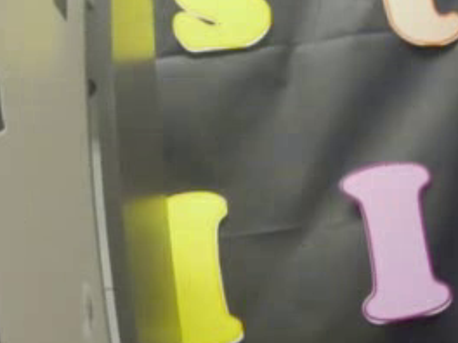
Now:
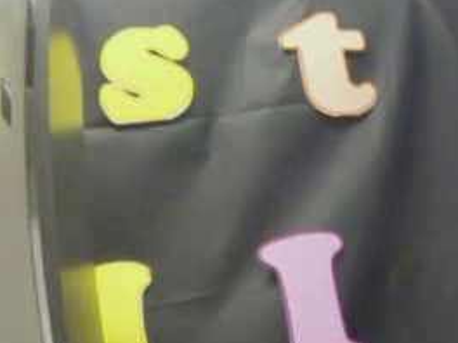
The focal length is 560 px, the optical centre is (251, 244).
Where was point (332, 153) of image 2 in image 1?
[418, 83]
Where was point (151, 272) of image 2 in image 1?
[227, 203]
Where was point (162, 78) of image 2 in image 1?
[238, 6]
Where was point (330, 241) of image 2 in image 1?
[416, 174]
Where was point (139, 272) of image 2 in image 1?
[214, 203]
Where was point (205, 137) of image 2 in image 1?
[284, 65]
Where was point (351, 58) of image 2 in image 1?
out of view
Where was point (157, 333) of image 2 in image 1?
[231, 267]
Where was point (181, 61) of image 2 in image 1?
out of view
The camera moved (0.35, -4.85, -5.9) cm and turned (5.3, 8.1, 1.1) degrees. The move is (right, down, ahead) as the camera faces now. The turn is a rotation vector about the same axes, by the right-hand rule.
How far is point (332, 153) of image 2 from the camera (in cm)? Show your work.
In image 1: (418, 83)
Lens distortion: too large to triangulate
Depth ~ 120.6 cm
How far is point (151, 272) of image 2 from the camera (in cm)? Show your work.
In image 1: (227, 203)
Lens distortion: too large to triangulate
Depth ~ 112.6 cm
